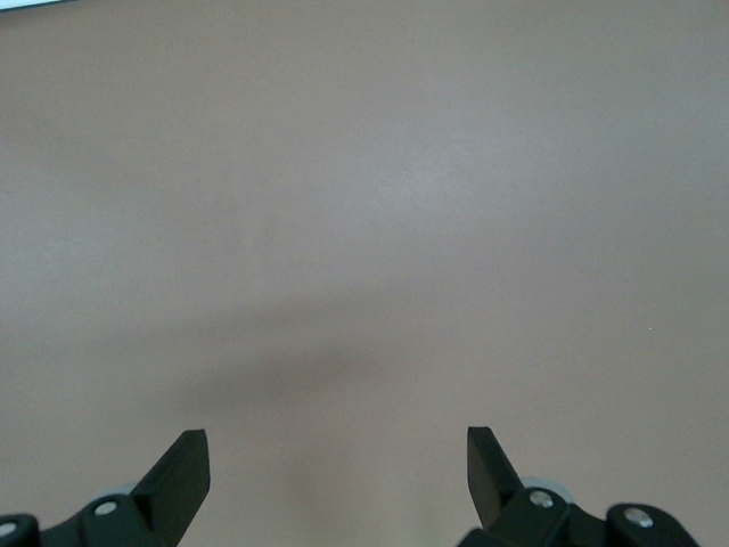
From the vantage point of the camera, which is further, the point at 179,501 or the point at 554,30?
the point at 554,30

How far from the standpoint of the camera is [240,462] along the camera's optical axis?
26.73 inches

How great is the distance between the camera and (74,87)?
0.624 meters

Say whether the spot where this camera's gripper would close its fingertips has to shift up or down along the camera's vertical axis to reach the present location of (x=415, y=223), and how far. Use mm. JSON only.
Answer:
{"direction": "up", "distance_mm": 134}

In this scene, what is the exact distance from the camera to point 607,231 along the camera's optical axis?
0.634 m

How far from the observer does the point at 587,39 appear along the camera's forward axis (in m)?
0.608

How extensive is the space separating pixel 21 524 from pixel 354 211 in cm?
56.3

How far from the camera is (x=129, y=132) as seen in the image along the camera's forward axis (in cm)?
63.0

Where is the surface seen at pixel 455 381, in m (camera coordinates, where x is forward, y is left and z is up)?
(0.661, -0.132, -0.159)

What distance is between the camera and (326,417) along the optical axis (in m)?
0.670

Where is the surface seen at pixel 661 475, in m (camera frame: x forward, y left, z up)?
(0.672, -0.453, -0.309)

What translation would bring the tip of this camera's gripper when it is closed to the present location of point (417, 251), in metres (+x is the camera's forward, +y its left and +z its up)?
(0.478, -0.084, 0.095)

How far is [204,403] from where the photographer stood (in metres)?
0.670

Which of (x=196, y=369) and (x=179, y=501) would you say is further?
(x=196, y=369)

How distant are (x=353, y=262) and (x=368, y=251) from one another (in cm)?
2.7

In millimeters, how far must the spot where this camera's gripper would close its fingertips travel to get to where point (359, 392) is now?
515

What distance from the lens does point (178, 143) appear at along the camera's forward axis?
2.067 feet

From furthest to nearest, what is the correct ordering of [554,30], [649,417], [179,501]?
[649,417], [554,30], [179,501]

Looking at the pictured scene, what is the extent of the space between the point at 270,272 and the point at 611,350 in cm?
51.9

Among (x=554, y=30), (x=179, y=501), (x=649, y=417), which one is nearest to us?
(x=179, y=501)

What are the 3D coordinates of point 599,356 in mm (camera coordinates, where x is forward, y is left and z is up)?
(654, -347, -121)

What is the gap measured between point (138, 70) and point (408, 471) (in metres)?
0.712

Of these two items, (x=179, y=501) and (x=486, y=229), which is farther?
(x=486, y=229)

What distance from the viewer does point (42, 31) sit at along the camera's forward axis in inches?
24.30

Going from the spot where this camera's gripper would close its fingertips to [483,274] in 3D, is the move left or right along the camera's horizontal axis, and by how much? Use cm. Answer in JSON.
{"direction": "right", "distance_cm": 18.0}

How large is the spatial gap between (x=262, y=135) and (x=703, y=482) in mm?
846

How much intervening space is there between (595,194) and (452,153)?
213 mm
